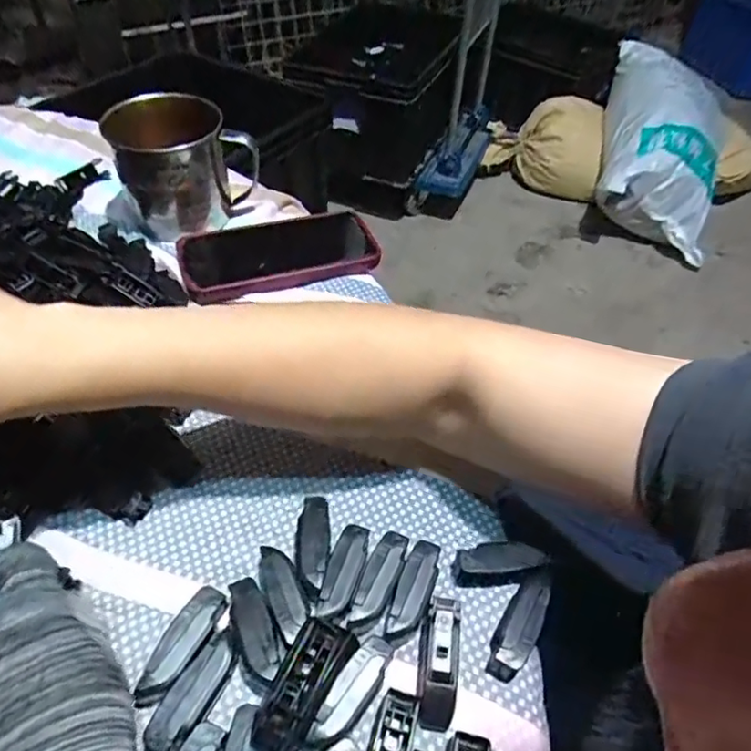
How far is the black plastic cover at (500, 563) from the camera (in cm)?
31.6
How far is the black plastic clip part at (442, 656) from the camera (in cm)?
28.3
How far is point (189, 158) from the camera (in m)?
0.456
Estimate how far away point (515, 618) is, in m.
0.285
